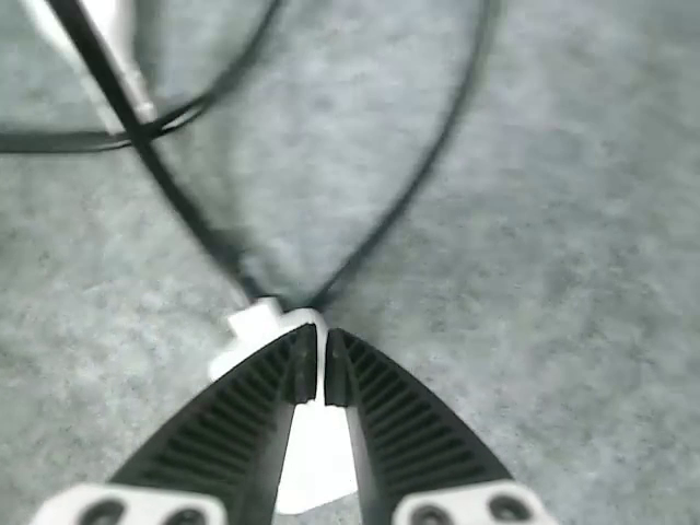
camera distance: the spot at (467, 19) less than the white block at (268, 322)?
yes
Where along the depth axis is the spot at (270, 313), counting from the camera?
13.9 centimeters
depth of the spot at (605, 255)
13.5 centimeters
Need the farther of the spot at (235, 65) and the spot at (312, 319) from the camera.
the spot at (312, 319)
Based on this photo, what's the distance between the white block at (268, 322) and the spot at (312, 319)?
1.2 centimeters
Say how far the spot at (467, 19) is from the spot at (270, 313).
9.1 centimeters
